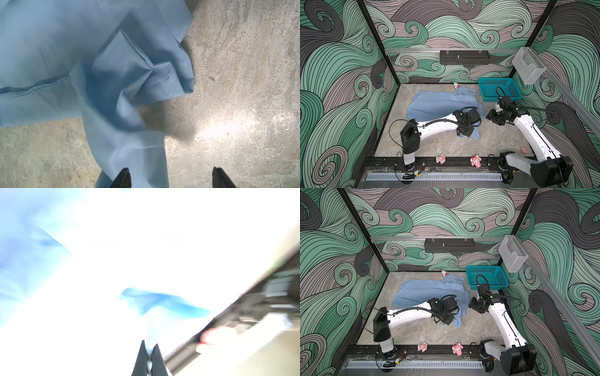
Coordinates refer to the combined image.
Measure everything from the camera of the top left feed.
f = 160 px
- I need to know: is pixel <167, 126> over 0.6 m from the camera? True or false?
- False.
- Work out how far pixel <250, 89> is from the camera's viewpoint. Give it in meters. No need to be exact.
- It's about 0.21 m away.
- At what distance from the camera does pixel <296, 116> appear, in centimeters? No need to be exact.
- Pixel <296, 116> sits about 19 cm away.
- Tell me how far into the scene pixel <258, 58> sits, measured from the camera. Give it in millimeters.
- Pixel <258, 58> sits about 192 mm away.
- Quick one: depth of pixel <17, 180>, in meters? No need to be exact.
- The camera is 0.59 m from pixel <17, 180>.
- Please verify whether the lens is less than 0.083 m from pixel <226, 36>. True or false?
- False.
